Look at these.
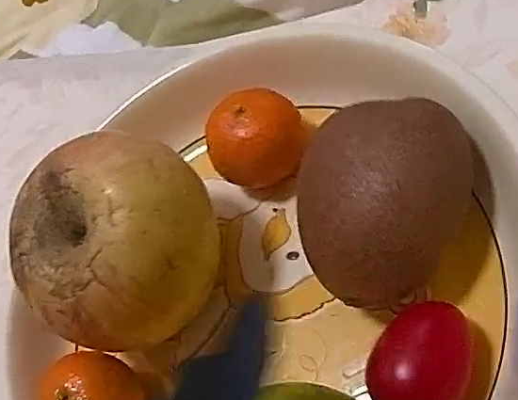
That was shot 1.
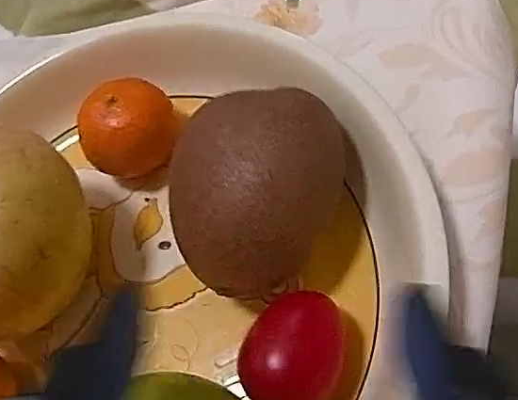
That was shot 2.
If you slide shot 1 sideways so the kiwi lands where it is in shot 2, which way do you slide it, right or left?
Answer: left
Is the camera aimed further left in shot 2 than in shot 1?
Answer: no
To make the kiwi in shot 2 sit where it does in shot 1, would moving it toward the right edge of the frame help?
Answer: yes
